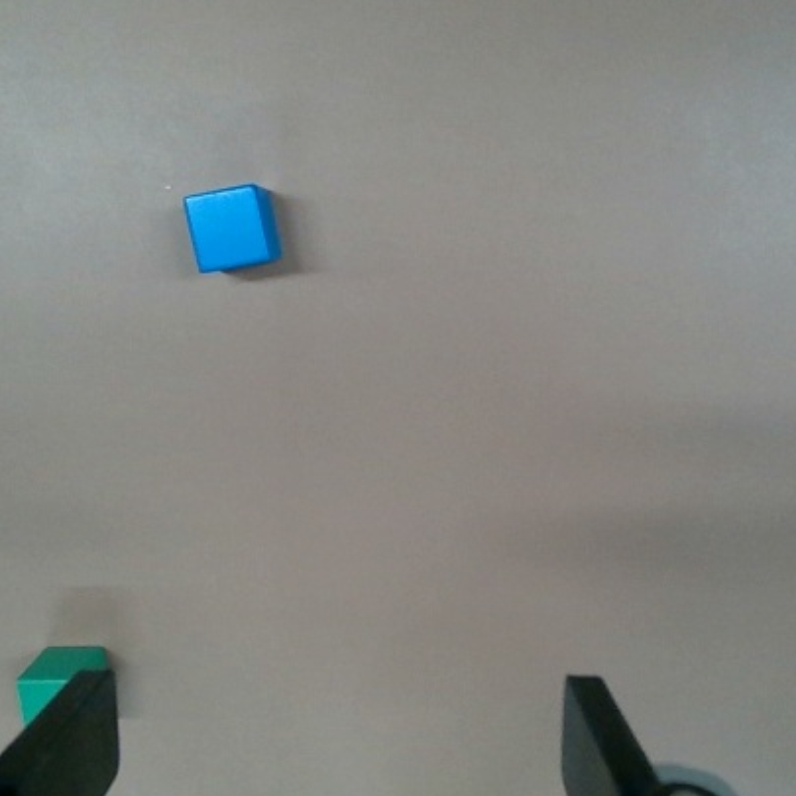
The blue block is located 38.6 centimeters from the end effector's fingertips.
